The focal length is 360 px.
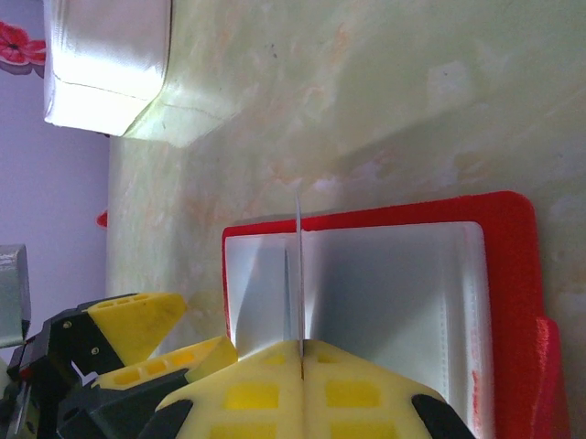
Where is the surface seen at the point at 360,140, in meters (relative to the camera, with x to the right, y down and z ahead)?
(0.024, -0.029, 0.132)

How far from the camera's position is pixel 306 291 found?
14.3 centimetres

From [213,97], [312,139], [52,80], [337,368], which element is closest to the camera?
[337,368]

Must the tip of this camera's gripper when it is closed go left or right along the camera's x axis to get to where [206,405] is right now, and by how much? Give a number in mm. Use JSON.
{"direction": "left", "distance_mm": 17}

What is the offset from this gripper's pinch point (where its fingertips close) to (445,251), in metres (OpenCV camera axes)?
(0.038, -0.028, 0.002)

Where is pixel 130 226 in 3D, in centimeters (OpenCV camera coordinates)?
(-20.2, 0.8, 43.5)

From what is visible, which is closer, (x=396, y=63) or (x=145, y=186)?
(x=396, y=63)

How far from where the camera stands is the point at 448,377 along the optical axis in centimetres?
9.3

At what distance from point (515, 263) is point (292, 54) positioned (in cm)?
13.5

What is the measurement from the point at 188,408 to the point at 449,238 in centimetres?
7.3

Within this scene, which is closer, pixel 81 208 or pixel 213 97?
pixel 213 97

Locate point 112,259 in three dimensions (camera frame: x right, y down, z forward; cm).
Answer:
(-27.3, 5.8, 52.8)

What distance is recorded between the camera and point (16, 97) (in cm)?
59.3

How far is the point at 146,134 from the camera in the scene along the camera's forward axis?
1.285 feet

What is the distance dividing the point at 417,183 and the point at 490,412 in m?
0.064

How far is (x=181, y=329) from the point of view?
275 millimetres

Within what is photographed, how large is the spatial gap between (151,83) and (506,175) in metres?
0.341

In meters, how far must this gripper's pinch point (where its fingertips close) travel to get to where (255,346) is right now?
0.086

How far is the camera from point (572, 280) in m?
0.078

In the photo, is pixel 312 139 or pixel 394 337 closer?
pixel 394 337

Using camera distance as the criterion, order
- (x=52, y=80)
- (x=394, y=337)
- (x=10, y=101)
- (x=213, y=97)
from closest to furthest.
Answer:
(x=394, y=337)
(x=213, y=97)
(x=52, y=80)
(x=10, y=101)

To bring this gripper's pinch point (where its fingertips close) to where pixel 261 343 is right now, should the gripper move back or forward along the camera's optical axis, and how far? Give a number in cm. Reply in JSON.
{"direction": "forward", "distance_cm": 7.5}

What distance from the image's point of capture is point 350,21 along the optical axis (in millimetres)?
139

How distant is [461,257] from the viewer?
91mm

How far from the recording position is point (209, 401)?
0.064 meters

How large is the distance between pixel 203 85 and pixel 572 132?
23.7cm

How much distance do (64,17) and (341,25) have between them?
0.872 ft
